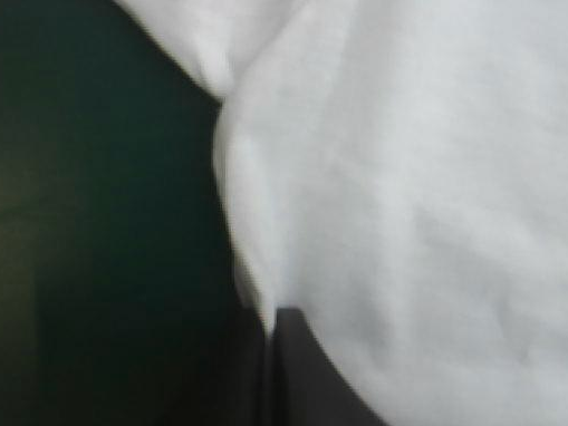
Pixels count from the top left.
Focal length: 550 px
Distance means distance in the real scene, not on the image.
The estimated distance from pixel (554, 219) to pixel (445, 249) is 2.3 cm.
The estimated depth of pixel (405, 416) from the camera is 11.7 cm.
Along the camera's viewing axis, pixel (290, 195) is 10.8 cm out.
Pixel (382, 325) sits 11.2 cm from the camera.
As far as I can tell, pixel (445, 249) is 11.2 cm from the camera.
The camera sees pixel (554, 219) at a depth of 11.4 cm.
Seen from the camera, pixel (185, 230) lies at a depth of 10.4 cm.
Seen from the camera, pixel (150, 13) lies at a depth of 9.6 cm.
